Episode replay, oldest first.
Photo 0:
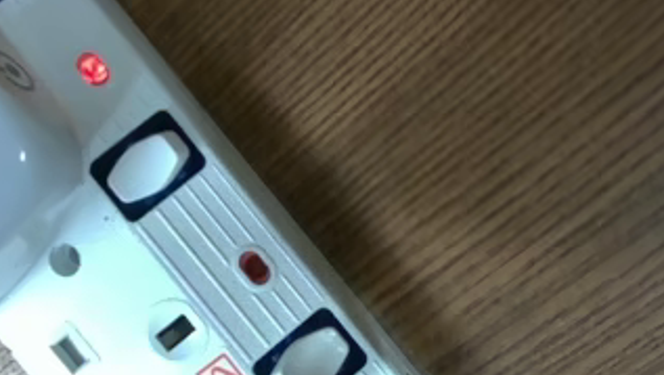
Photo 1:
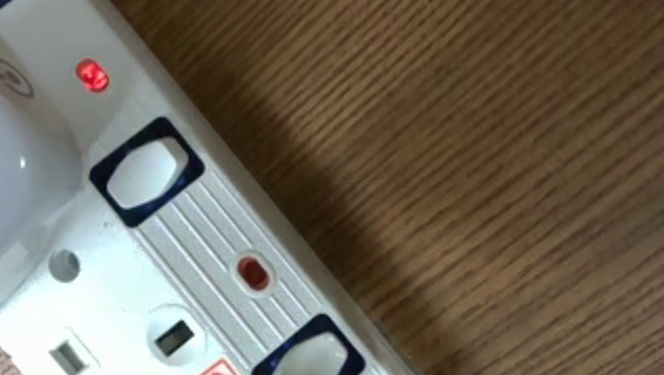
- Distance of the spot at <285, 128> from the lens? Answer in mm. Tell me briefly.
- Looks like 161 millimetres.
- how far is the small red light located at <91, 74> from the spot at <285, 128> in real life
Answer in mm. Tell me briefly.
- Approximately 44 millimetres.
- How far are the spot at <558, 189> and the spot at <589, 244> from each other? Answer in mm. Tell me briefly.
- That's roughly 14 millimetres.
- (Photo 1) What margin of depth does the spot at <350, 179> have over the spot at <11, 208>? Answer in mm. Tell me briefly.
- Close to 41 millimetres.
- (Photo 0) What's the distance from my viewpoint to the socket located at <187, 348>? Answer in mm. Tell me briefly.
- Around 142 millimetres.
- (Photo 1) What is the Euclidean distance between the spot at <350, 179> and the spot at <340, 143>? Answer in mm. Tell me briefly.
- Around 9 millimetres, point to point.
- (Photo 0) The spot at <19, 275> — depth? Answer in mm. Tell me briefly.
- 142 millimetres.
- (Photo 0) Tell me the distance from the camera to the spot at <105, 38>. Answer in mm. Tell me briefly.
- Close to 145 millimetres.
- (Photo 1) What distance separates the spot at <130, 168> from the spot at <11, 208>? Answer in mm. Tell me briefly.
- My estimate is 29 millimetres.
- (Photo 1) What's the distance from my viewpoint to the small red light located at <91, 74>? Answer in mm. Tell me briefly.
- Depth: 144 millimetres.
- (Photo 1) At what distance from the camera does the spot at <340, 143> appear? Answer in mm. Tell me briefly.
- It's roughly 159 millimetres from the lens.
